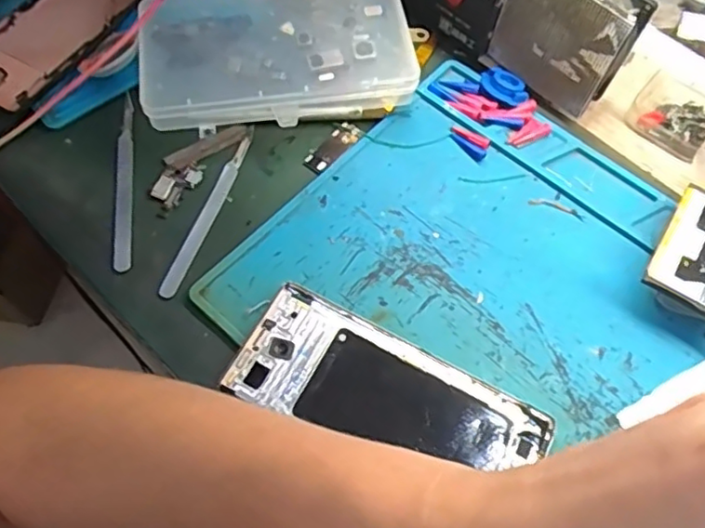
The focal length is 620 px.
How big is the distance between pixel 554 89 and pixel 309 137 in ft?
0.556

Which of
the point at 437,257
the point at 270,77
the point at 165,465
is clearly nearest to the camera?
the point at 165,465

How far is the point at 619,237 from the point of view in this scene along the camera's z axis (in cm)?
37.9

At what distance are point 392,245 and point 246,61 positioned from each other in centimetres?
15.8

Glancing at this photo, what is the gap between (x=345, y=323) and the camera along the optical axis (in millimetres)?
341

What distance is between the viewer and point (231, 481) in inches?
8.36

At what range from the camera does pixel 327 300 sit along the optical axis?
35.1 centimetres

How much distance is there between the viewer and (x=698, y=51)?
454 mm

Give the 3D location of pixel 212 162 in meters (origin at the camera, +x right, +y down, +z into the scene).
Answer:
(-0.089, -0.064, 0.394)

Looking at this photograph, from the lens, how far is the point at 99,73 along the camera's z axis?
400 millimetres

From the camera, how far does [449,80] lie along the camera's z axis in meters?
0.429

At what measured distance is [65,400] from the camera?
24.5 cm

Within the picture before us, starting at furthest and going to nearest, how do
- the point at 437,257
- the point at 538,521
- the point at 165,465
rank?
the point at 437,257
the point at 165,465
the point at 538,521

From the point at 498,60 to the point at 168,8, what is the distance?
223mm

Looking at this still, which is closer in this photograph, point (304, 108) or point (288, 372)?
point (288, 372)

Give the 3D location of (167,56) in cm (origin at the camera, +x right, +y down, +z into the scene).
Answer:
(-12.1, -13.6, 40.6)

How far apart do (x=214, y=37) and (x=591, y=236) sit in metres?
0.275

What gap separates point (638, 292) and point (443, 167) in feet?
0.453

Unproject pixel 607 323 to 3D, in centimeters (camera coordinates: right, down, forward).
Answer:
(14.5, 3.4, 35.4)

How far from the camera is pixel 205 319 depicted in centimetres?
34.8

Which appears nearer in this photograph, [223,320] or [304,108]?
[223,320]

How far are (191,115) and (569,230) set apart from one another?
24.4 centimetres

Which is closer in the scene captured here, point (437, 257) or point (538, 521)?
point (538, 521)
